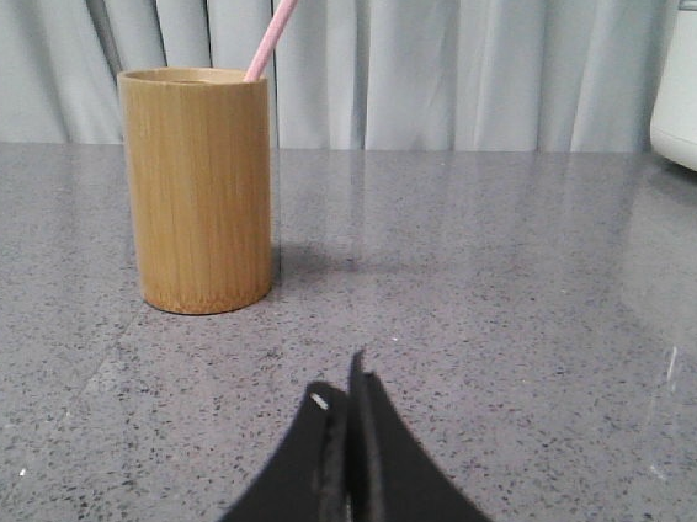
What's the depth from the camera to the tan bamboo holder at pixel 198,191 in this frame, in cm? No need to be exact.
32 cm.
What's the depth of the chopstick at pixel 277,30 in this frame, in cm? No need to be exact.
32 cm.
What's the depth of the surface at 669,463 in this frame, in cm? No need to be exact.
25 cm.
